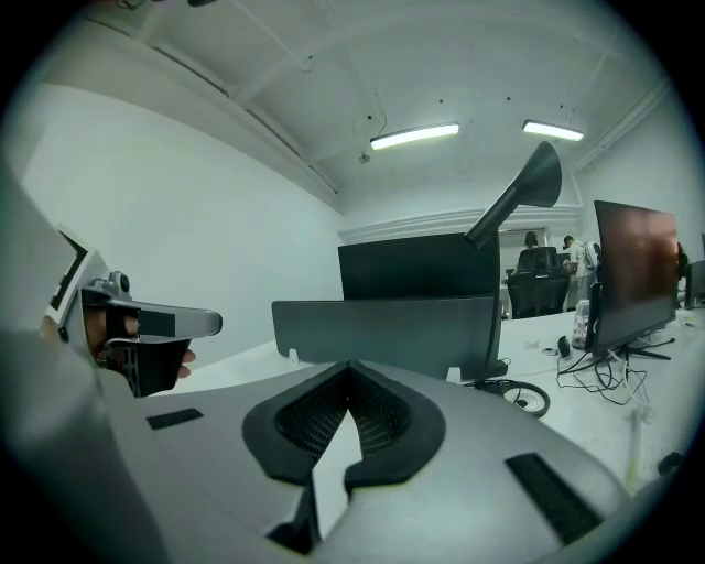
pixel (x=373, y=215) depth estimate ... 3380 mm
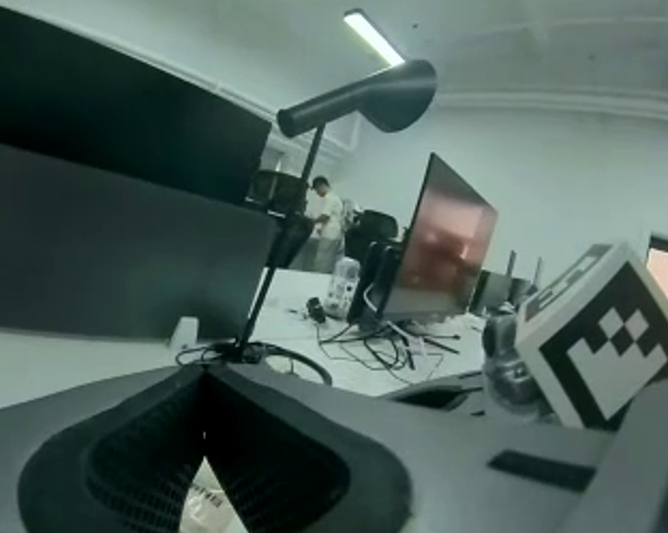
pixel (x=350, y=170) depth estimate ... 4614 mm
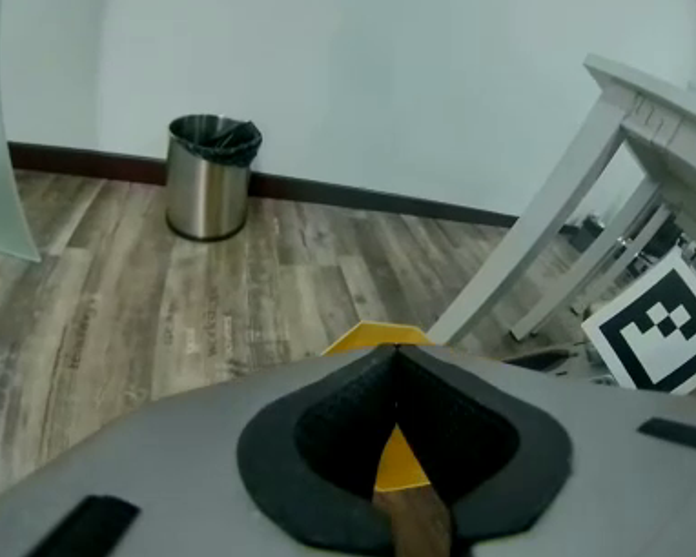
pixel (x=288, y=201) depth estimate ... 1046 mm
